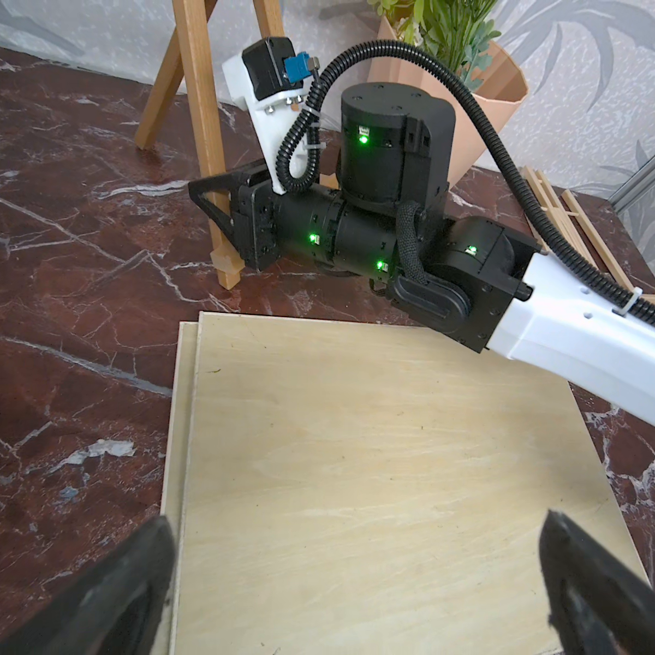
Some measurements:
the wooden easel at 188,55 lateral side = left
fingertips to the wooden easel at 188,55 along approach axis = 10.7 inches
